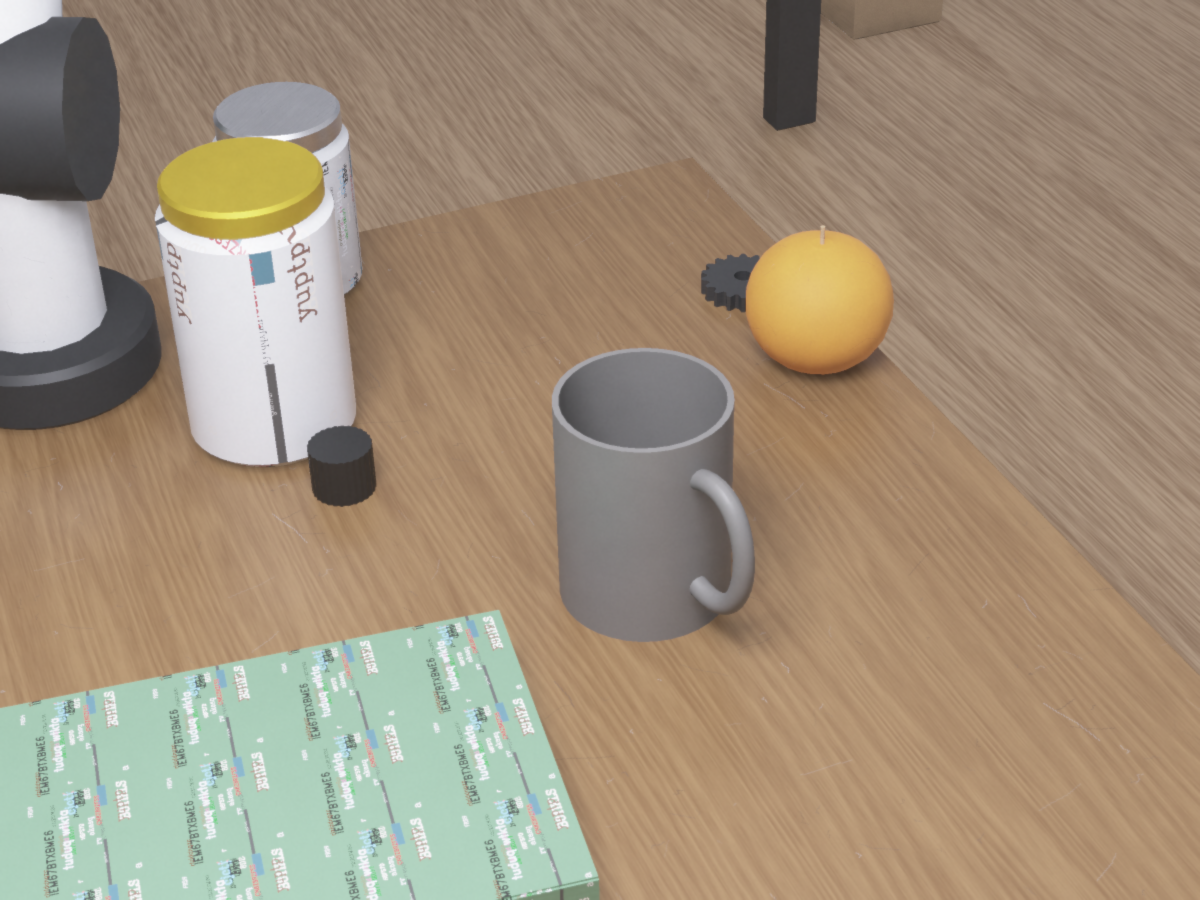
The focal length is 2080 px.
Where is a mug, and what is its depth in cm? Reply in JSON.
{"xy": [648, 501], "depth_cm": 91.6}
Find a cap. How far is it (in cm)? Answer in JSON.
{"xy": [341, 465], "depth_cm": 103.7}
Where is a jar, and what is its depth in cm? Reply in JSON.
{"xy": [255, 298], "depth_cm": 101.3}
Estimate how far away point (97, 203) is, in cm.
310.8
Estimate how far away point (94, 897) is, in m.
0.802
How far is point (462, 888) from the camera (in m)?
0.802
